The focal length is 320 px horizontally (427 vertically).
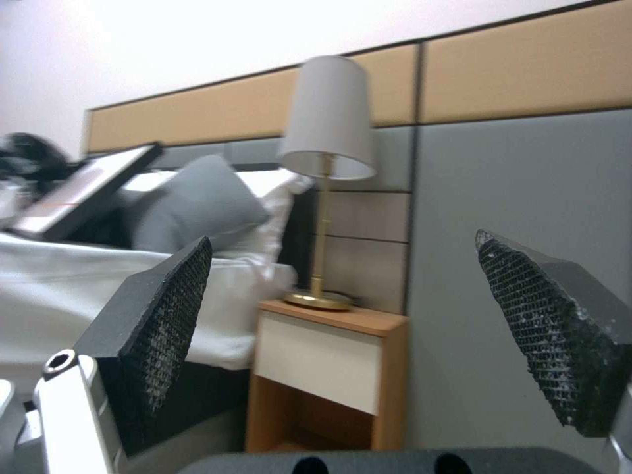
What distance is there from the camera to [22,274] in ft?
1.599

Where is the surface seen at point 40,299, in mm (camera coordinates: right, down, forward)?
(-442, 76, 507)

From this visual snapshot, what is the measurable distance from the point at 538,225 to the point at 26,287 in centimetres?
109.8

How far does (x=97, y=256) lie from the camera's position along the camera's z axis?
1.855 feet

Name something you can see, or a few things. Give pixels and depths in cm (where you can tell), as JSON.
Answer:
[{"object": "nightstand", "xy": [329, 368], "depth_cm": 85.6}, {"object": "lamp", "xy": [327, 118]}]

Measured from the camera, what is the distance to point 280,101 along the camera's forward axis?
118.7 cm

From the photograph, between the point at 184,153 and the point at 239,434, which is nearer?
the point at 239,434

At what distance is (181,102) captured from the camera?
4.812 ft

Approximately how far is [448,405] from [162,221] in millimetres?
887

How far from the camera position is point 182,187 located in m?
0.795

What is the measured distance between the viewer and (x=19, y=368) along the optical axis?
0.495 meters

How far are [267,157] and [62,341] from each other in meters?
0.802

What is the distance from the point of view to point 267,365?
3.093 ft

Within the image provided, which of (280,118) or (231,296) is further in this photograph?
(280,118)

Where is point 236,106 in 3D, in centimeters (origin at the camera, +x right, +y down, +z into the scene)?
(-32.7, -39.5, 129.7)

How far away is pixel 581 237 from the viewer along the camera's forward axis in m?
0.795

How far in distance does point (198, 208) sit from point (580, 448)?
1.050 meters
